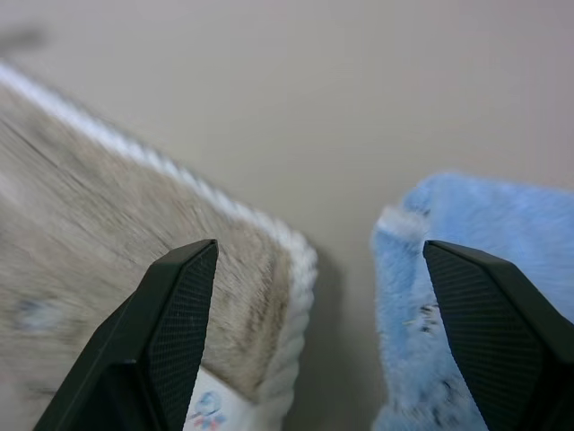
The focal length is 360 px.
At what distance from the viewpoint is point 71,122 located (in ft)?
0.571

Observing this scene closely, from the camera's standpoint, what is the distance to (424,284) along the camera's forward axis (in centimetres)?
11.5

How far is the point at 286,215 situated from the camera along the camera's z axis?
0.157m

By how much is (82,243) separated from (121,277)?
0.023m

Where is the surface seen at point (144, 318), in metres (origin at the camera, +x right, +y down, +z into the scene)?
(-0.025, 0.019, 0.063)

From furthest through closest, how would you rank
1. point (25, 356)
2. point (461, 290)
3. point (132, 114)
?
1. point (132, 114)
2. point (25, 356)
3. point (461, 290)

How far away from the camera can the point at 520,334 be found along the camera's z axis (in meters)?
0.064

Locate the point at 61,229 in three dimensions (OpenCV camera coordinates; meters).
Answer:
(-0.091, 0.006, 0.145)

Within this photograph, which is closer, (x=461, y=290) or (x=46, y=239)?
(x=461, y=290)

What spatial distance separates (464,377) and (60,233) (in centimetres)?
15.1

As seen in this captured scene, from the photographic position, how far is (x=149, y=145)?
173mm

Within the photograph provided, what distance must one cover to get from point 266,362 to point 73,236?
3.67 inches

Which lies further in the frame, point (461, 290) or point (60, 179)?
point (60, 179)

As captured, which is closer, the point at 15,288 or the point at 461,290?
the point at 461,290

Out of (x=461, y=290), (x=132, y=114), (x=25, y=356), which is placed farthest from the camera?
(x=132, y=114)

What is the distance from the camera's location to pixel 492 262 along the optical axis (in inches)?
3.07

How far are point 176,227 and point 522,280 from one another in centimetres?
12.4

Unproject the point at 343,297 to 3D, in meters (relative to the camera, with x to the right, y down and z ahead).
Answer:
(0.024, 0.032, 0.137)

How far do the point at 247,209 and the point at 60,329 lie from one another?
8.5 cm

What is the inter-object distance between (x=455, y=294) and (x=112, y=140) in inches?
6.36

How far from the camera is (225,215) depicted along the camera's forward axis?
0.514 feet

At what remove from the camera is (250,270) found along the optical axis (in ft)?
0.468

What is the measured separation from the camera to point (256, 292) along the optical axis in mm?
137
